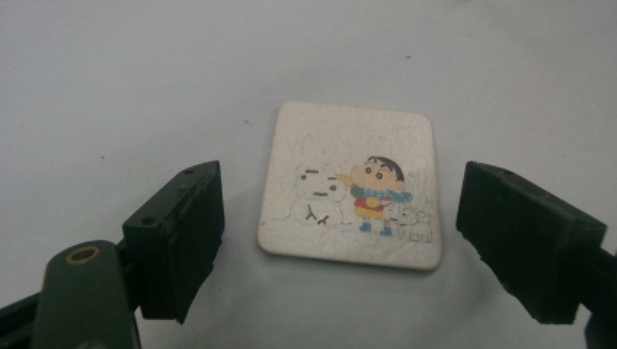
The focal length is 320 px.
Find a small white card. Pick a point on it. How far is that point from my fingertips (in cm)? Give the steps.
Where the fingertips would meet: at (335, 195), depth ≈ 11.4 cm
Small white card: at (348, 189), depth ≈ 10.6 cm
Ahead = object depth - fingertip depth = 10.6 - 11.4 = -0.8 cm
Right of the fingertips ≈ 0.4 cm
Down from the fingertips ≈ -0.2 cm
Total distance = √(ahead² + right² + down²) = √((-0.8)² + 0.4² + (-0.2)²) = 0.9 cm
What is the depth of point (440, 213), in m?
0.105
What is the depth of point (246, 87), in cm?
13.0
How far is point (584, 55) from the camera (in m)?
0.139
